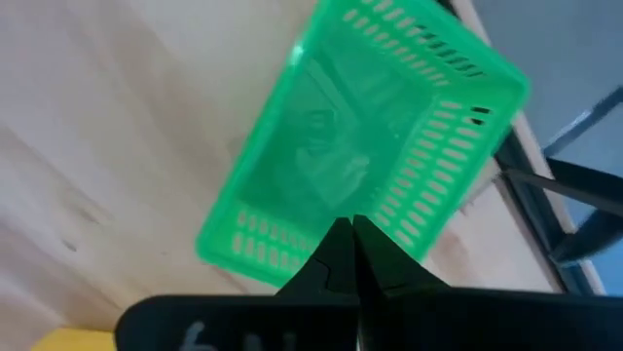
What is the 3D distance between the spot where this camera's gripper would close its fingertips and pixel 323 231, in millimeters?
159

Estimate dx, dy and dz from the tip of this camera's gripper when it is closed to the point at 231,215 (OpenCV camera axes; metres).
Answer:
(-0.073, 0.010, 0.118)

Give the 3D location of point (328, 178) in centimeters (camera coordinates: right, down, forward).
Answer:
(0.9, 0.2, 25.2)

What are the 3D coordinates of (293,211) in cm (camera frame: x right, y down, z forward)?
(-1.9, 2.8, 25.4)

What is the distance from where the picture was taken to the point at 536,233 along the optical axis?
0.313 metres

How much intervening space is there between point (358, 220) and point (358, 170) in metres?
0.158

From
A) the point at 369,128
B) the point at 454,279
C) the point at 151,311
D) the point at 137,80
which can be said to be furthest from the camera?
the point at 454,279

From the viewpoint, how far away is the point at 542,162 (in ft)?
0.955

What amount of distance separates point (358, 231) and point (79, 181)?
0.738 ft

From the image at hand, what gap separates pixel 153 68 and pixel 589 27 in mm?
1308

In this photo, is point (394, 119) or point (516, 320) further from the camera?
point (394, 119)

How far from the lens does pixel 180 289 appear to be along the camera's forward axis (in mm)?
263

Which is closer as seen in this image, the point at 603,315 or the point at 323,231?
the point at 603,315

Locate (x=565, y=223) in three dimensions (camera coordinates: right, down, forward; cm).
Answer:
(24.7, 4.7, 30.9)

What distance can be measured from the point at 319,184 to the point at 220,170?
78 millimetres

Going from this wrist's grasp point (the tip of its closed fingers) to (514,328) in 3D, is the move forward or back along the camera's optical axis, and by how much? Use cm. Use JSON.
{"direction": "back", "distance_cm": 7.4}

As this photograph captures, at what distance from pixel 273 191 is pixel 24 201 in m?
0.173

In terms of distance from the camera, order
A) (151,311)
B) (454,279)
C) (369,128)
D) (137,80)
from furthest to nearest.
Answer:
(454,279) → (369,128) → (137,80) → (151,311)

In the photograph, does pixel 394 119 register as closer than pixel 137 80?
No

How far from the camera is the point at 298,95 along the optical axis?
0.745 feet

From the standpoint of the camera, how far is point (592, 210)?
31.1 centimetres

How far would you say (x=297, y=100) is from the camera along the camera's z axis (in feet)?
0.749

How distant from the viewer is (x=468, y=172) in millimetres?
203

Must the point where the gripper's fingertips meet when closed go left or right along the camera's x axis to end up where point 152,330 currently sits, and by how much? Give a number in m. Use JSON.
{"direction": "left", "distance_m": 0.029}

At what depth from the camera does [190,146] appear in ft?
0.750

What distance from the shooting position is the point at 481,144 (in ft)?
0.663

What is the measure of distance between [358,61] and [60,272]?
0.907ft
